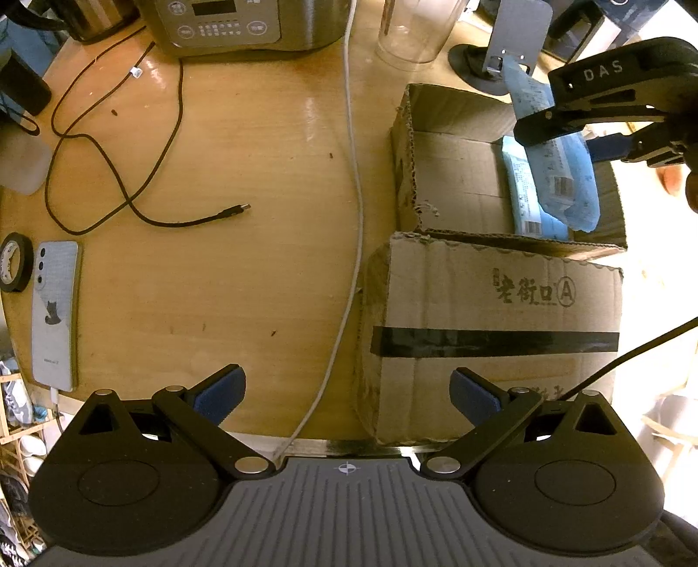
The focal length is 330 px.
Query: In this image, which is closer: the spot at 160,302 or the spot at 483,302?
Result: spot at 483,302
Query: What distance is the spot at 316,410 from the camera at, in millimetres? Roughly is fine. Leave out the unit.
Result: 268
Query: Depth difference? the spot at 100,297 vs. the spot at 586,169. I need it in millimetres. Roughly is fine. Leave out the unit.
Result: 90
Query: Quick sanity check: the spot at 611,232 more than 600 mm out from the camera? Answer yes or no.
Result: no
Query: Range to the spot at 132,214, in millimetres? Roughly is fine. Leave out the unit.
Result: 261
